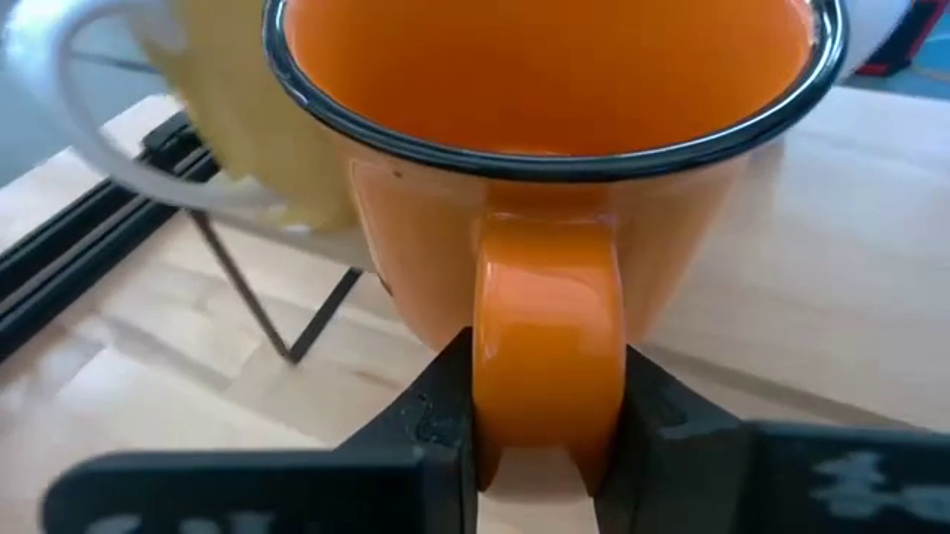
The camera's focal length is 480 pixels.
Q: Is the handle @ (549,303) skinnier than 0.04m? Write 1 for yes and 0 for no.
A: 1
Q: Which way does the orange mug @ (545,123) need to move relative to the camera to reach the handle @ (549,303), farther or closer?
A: closer
